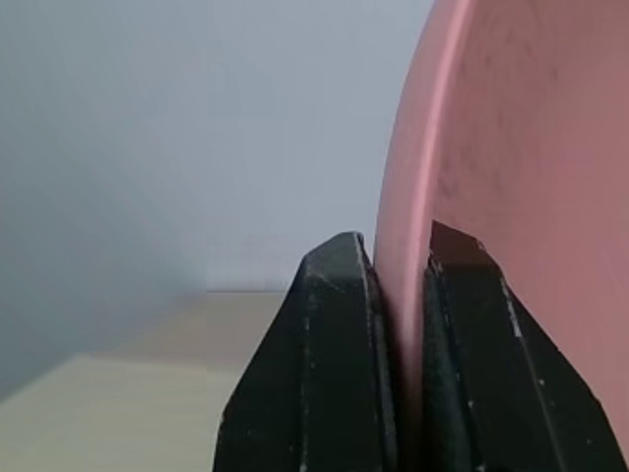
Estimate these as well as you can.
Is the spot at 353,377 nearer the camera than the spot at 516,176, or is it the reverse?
the spot at 353,377

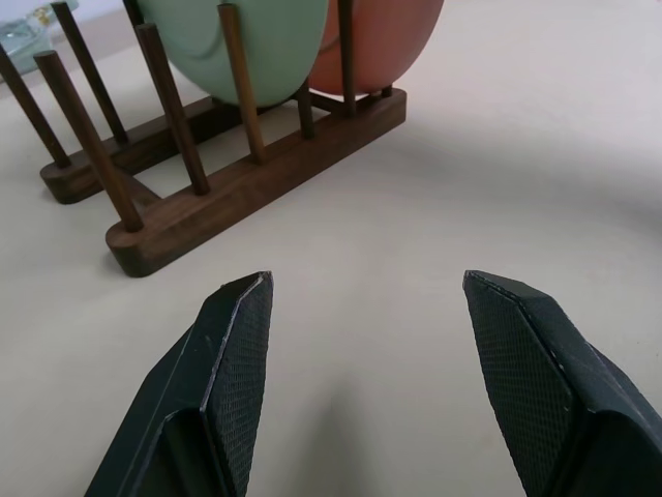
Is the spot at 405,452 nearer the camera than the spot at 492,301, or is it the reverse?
the spot at 492,301

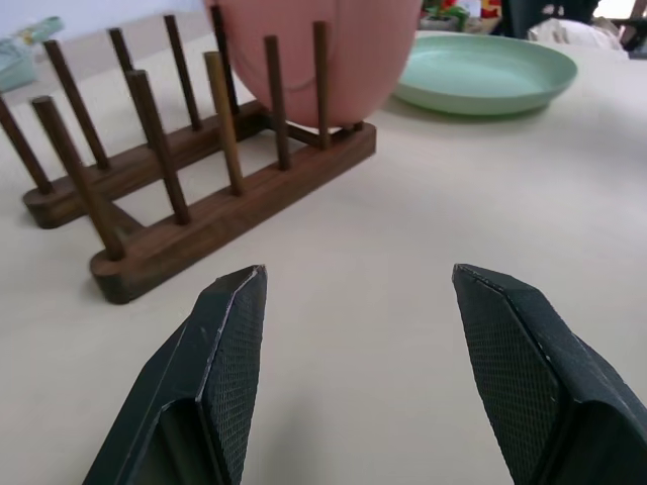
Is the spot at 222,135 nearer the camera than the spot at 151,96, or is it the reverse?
the spot at 151,96

